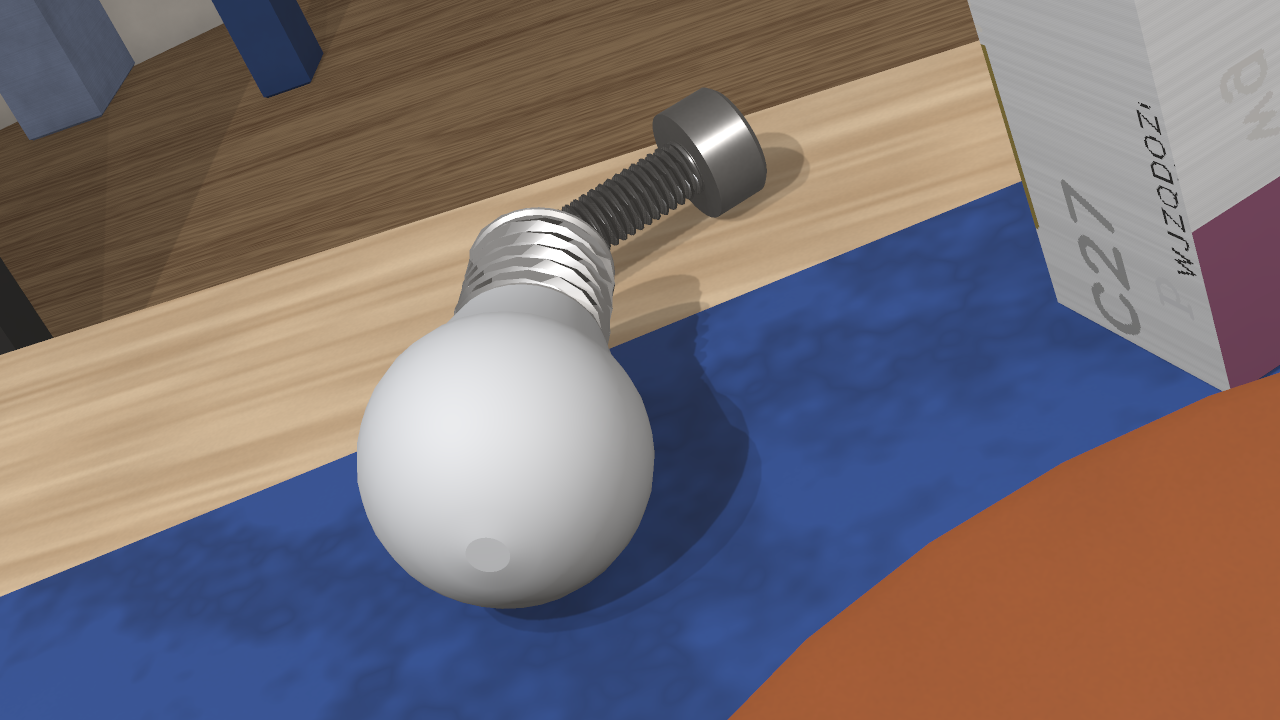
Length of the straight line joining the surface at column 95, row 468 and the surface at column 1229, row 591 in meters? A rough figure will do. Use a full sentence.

From the surface at column 95, row 468 to the surface at column 1229, row 591 it is 0.24 m.

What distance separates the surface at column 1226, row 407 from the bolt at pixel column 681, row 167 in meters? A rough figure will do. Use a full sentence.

The 3D distance between the surface at column 1226, row 407 and the bolt at pixel column 681, row 167 comes to 0.15 m.

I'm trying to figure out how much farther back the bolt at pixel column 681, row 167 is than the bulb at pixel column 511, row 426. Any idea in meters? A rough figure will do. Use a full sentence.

The bolt at pixel column 681, row 167 is more remote from the camera than the bulb at pixel column 511, row 426 by 0.10 m.

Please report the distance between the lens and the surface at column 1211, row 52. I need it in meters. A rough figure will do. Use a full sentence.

The surface at column 1211, row 52 appears at a camera distance of 0.23 m.

